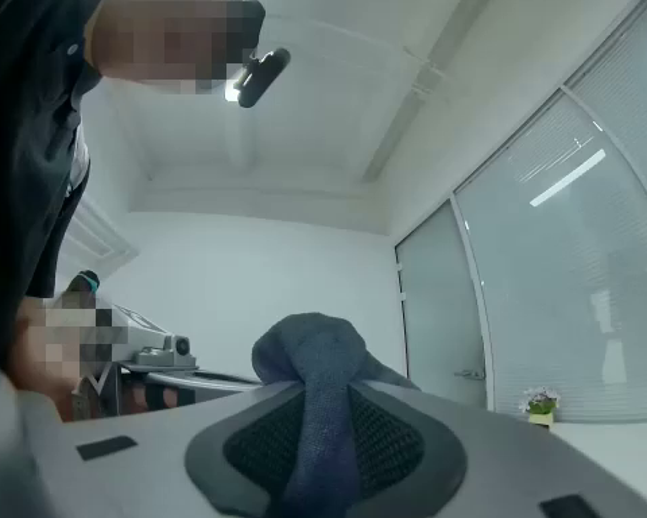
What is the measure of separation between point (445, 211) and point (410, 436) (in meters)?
1.772

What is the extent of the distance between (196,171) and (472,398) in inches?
137.66

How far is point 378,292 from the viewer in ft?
6.446

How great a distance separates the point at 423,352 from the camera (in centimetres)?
153.9

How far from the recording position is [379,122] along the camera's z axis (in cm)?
182.8

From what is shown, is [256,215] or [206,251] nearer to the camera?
[206,251]

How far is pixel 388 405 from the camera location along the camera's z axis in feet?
0.219

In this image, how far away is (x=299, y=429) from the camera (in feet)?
0.259

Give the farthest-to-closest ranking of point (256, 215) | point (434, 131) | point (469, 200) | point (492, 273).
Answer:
point (256, 215) → point (434, 131) → point (469, 200) → point (492, 273)

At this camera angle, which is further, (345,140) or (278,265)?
(345,140)

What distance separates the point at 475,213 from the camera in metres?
1.209

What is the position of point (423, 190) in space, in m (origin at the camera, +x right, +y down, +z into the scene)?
(0.924, -0.644, 1.748)

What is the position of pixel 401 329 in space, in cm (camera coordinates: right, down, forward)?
(76.6, 69.1, 185.6)

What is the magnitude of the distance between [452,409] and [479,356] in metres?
1.447

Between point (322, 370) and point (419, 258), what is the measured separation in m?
1.893

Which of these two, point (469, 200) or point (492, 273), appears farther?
point (469, 200)

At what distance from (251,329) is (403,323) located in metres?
1.448

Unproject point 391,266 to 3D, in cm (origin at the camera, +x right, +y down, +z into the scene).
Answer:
(72.4, 7.3, 210.2)

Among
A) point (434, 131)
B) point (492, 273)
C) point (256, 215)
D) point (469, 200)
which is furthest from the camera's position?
point (256, 215)

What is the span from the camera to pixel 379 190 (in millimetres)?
2589

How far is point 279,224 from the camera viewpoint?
6.770ft

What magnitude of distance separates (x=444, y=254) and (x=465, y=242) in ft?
0.769

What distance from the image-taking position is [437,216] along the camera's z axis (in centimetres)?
157.4
